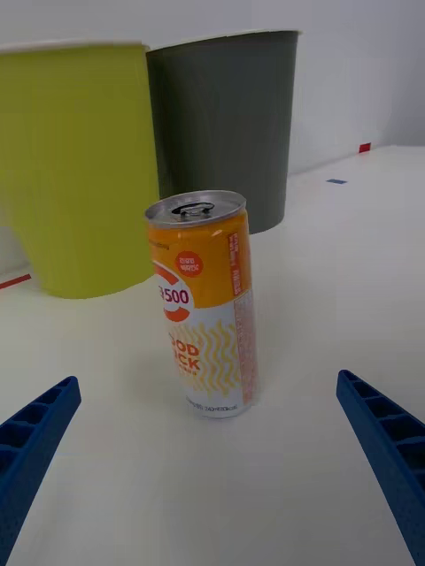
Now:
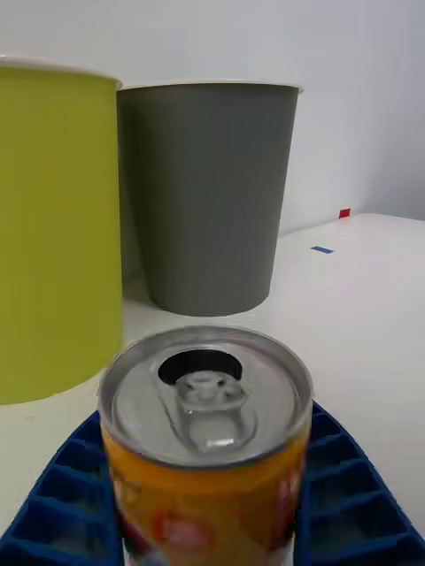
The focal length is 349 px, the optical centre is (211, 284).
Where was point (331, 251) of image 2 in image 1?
[344, 182]
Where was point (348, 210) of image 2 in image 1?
[368, 145]
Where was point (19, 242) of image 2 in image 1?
[91, 173]
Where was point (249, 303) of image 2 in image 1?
[265, 225]
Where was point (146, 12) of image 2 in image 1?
out of view
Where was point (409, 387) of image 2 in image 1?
[386, 272]
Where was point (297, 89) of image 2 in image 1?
[296, 33]
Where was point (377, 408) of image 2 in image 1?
[357, 285]
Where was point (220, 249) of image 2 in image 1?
[237, 178]
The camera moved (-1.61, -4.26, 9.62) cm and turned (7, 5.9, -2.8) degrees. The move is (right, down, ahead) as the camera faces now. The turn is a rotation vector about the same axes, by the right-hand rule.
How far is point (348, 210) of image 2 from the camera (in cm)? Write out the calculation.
Match in image 1: (368, 145)
Lens distortion: small
With the camera's turn undone = (368, 145) rotated by (-7, -5.9, 2.8) degrees = (327, 203)
Shift in x = 327 - 348 = -21 px
Pixels from centre = 327 - 211 = 116 px
Depth = (focal length · move right - pixels from centre · move ahead) / shift = (349 · (-1.61) - 116 · 9.62) / (-21) = (-561.89 - 1115.92) / (-21) = -1677.81 / (-21) = 79.9 cm
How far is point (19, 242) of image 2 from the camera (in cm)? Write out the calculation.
Match in image 1: (91, 173)
Lens distortion: small
With the camera's turn undone = (91, 173) rotated by (-7, -5.9, 2.8) degrees = (59, 208)
Shift in x = 59 - 19 = 40 px
Pixels from centre = 59 - 211 = -152 px
Depth = (focal length · move right - pixels from centre · move ahead) / shift = (349 · (-1.61) - (-152) · 9.62) / 40 = (-561.89 - (-1462.24)) / 40 = 900.35 / 40 = 22.5 cm
